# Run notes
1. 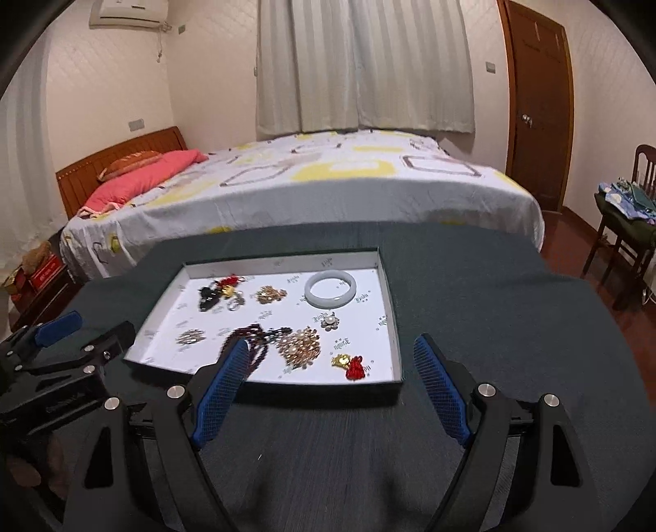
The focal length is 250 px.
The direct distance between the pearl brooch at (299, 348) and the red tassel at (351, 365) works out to 62 mm.
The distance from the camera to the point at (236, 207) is 588 mm.
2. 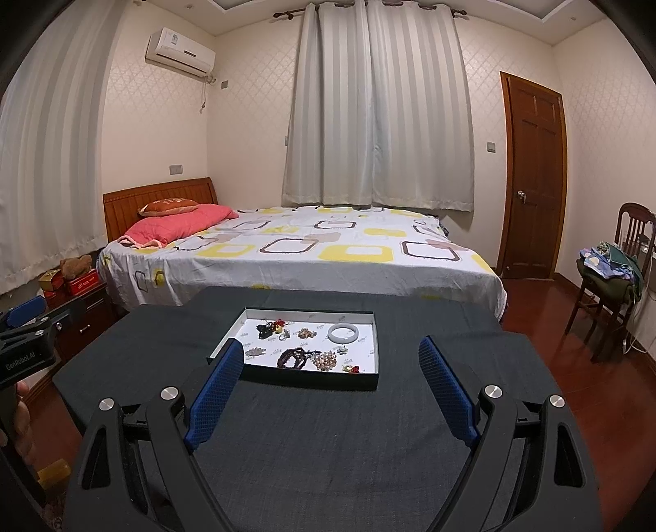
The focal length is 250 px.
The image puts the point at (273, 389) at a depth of 406 mm.
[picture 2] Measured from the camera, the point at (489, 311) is 639 mm away.
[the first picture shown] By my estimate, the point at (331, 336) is 275 mm from the camera.
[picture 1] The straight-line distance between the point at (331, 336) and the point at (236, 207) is 460 mm.
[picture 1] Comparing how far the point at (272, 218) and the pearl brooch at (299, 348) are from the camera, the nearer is the pearl brooch at (299, 348).
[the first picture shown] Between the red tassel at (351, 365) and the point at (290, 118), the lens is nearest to the red tassel at (351, 365).
